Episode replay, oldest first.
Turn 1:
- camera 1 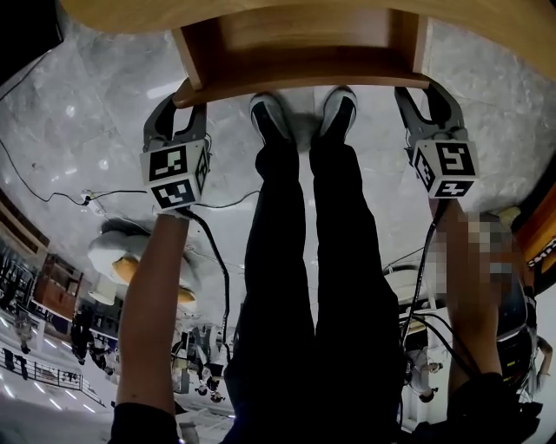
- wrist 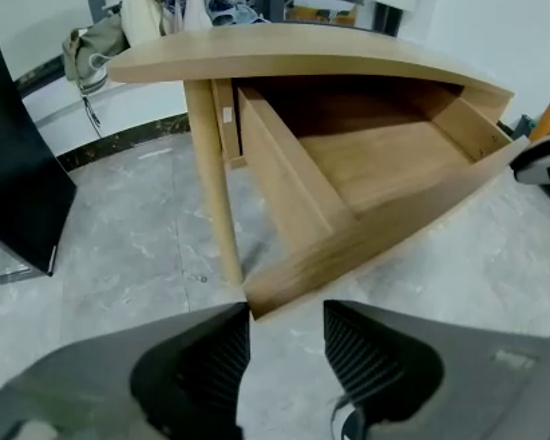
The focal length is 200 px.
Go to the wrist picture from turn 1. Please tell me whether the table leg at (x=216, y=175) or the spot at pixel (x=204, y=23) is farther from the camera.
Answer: It's the spot at pixel (x=204, y=23).
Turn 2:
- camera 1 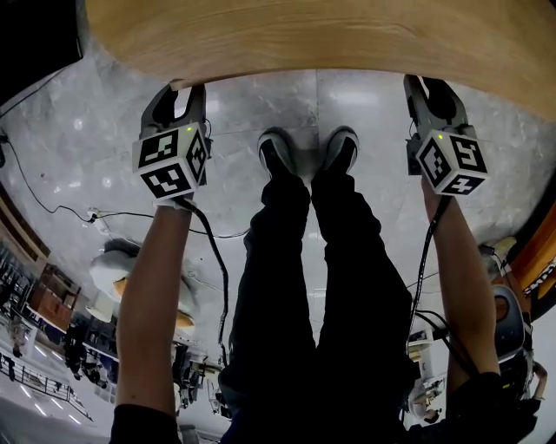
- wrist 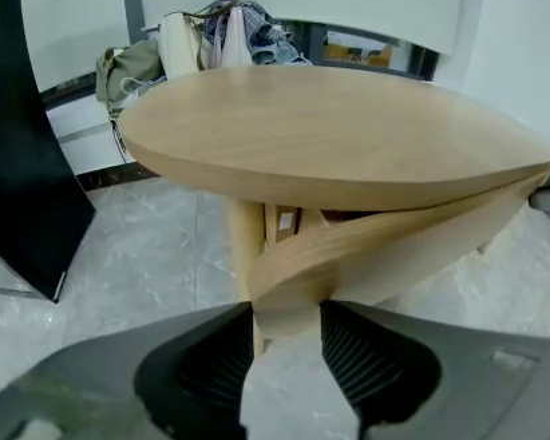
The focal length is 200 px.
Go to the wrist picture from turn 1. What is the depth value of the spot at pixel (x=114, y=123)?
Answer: Around 0.662 metres.
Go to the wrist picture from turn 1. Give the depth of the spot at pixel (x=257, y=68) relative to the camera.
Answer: It's roughly 0.114 metres from the lens.
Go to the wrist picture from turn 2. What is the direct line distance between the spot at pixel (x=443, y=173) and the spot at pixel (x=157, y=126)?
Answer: 0.174 metres
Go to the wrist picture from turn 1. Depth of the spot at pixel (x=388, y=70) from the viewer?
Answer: 0.134 metres.
